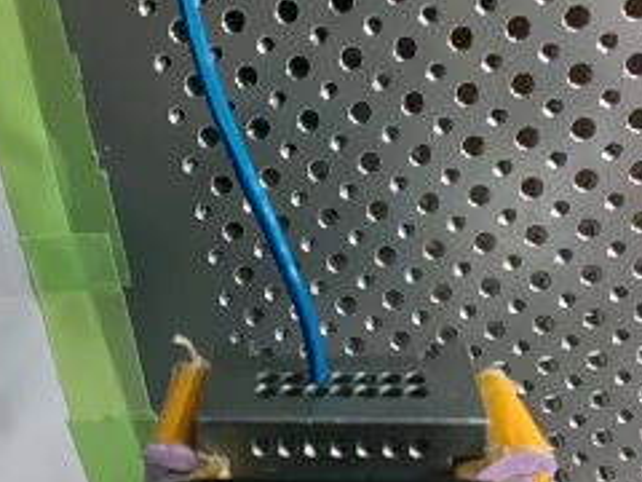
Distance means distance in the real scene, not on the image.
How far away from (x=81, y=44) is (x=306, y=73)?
0.272 ft

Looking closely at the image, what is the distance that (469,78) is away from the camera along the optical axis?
29.4 centimetres

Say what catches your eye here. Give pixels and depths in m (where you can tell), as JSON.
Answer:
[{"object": "green tape", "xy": [49, 199], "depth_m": 0.325}, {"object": "connector", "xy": [341, 419]}]

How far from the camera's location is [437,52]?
0.959ft

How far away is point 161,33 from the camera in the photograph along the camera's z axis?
29.8 cm

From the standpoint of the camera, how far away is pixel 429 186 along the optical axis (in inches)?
12.27

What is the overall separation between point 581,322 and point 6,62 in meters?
0.244

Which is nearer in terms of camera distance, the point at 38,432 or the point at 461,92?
the point at 461,92

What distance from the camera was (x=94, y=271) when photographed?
0.335 meters

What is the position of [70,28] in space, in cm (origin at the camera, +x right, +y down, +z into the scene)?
(-9.1, -7.7, 29.9)

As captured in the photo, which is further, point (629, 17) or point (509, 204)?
point (509, 204)

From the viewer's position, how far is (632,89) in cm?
28.9

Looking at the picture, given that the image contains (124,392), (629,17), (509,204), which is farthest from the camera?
(124,392)

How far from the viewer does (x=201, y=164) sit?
31.8cm

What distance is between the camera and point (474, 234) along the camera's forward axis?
0.317 meters

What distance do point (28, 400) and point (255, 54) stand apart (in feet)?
0.618

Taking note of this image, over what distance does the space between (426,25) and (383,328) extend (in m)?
0.123

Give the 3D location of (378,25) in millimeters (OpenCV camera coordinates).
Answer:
(21, -78, 294)
